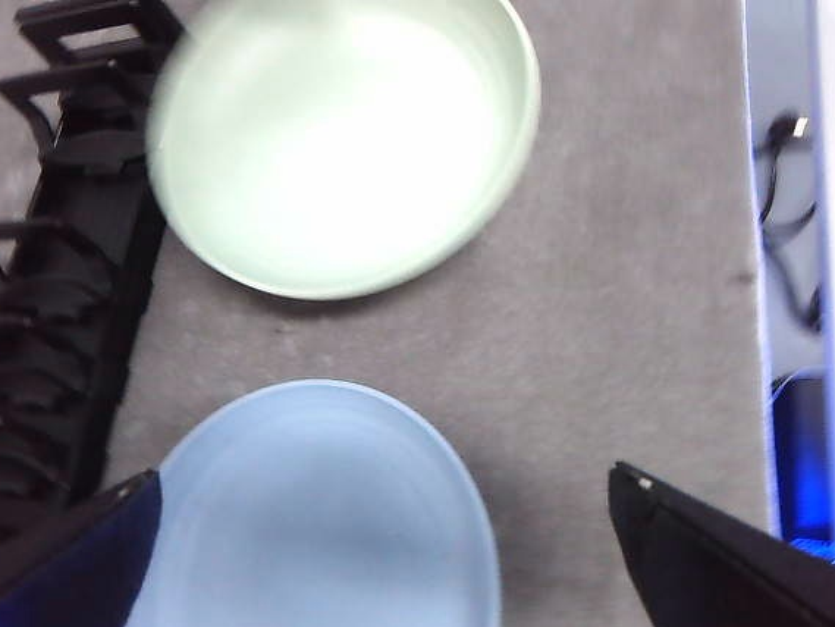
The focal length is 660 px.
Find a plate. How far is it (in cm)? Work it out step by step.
Position in the image: (338, 140)
Opposite edges: (148, 149), (529, 149)
Size in pixels = 529 - 148 = 381 px
Real size ≈ 24.2 cm
Depth = focal length · real size / size in pixels = 660 · 24.2 / 381 = 41.9 cm
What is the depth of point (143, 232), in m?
0.444
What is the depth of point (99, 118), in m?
0.497
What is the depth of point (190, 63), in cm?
45.6
